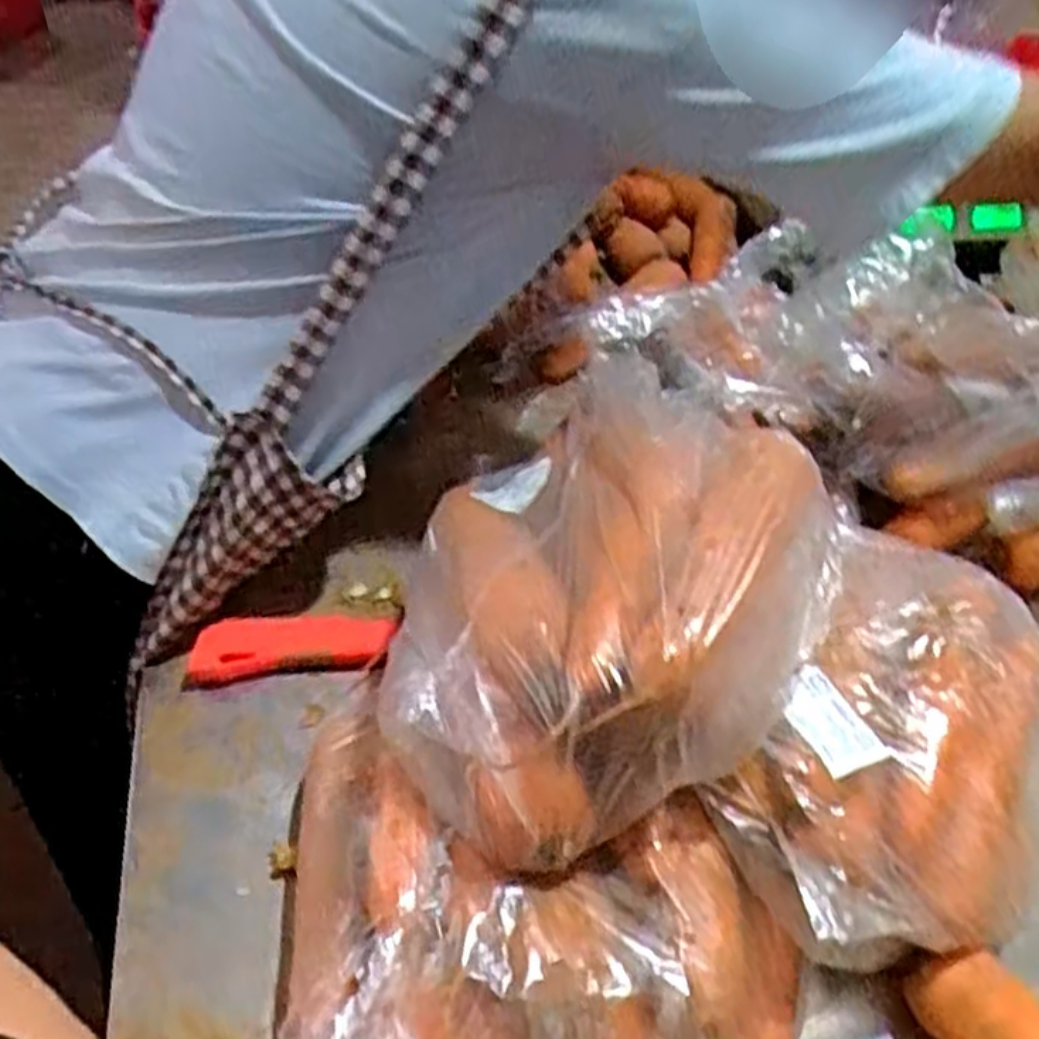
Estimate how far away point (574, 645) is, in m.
0.45
